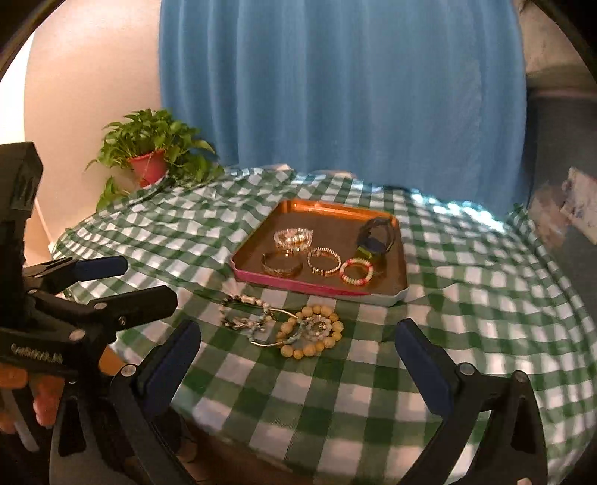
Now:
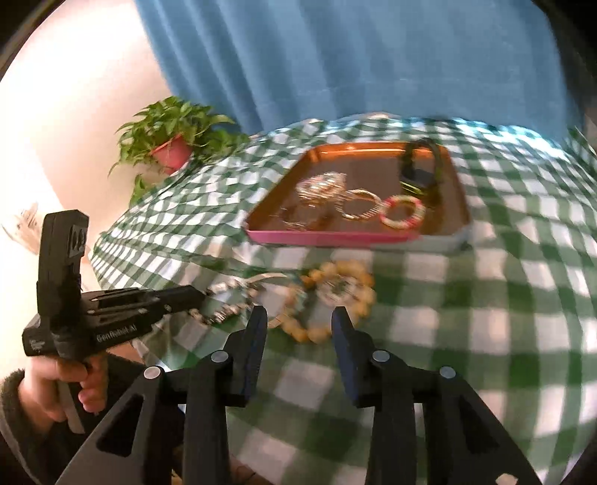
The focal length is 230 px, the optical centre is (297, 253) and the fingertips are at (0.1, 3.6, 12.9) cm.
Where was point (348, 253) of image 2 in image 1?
[318, 300]
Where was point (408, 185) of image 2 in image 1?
[363, 250]
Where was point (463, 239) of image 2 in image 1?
[400, 298]
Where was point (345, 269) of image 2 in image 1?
[318, 311]
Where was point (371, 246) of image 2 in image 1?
[332, 296]
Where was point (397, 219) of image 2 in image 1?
[353, 278]
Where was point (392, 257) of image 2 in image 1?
[348, 306]
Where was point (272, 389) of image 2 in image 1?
[270, 392]
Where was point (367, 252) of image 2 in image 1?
[331, 301]
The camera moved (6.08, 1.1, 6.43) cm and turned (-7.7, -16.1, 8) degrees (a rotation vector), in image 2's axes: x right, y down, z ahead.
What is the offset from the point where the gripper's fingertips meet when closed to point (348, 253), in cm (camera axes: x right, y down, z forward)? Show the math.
In image 1: (318, 300)
Lens distortion: small
Corrected for the turn = (318, 300) rotated by (7.7, 16.1, -8) degrees = (390, 262)
Parallax in x = 390 - 348 = 42 px
Pixels from centre = 390 - 297 = 93 px
Depth = (focal length * move right - pixels from centre * move ahead) / parallax = (230 * 6.08 - 93 * 6.43) / 42 = (1398.4 - 597.99) / 42 = 800.41 / 42 = 19.1 cm
Right of the camera = (x - centre x) * depth / focal length = (348 - 297) * 19.1 / 230 = 4.2 cm
Down from the camera = (y - centre y) * depth / focal length = (253 - 253) * 19.1 / 230 = 0.0 cm
Offset = (right, down, depth) - fingertips = (4.2, 0.0, 19.1) - (0.1, 3.6, 12.9) = (4.1, -3.6, 6.2) cm
Between the fingers? no
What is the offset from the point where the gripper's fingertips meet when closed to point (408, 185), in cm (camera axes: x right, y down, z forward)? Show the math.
In image 1: (363, 250)
Lens distortion: too large to triangulate
Estimated depth ~ 23.8 cm
Right of the camera ~ 12.9 cm
Down from the camera ~ -7.9 cm
Offset = (right, down, depth) - fingertips = (12.9, -7.9, 23.8) - (0.1, 3.6, 12.9) = (12.8, -11.5, 10.9) cm
Between the fingers? no
